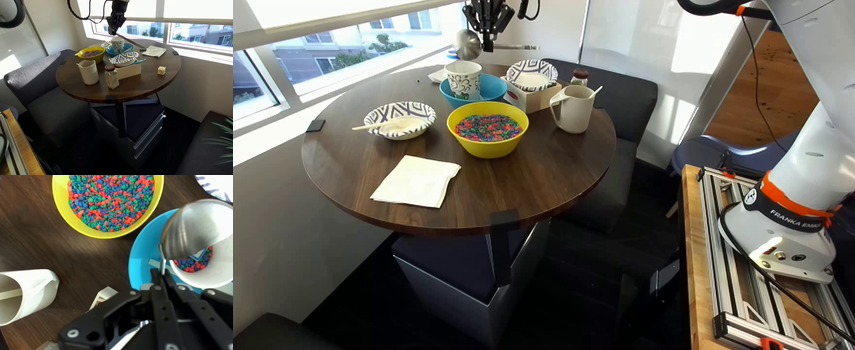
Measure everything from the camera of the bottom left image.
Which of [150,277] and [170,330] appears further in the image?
[150,277]

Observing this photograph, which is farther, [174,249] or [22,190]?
[22,190]

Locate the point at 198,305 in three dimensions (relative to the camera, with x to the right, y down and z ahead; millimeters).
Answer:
(46, 25, 98)

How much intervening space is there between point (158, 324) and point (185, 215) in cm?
8.4

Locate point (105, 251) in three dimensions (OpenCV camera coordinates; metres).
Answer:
(-0.021, -0.021, 0.345)

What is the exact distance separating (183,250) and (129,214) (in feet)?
0.579

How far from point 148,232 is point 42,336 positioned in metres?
0.300

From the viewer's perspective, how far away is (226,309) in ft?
0.344

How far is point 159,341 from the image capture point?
7.1 centimetres

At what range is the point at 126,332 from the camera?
0.382ft

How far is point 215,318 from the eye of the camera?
3.43 inches

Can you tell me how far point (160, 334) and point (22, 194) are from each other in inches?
16.12

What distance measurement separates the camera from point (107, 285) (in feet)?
1.130

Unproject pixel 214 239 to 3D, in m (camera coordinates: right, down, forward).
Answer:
(0.070, -0.017, 0.123)

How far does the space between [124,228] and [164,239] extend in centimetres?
16.3

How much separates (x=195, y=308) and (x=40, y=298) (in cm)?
26.5

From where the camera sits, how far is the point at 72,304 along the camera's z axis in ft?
1.182

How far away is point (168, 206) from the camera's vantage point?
319mm

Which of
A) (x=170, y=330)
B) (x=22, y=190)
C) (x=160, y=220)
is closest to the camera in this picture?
(x=170, y=330)

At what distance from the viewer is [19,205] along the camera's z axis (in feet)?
1.253

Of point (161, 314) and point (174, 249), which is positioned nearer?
point (161, 314)

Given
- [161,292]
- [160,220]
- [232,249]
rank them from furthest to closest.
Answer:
[160,220]
[232,249]
[161,292]

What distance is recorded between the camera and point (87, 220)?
0.310 meters
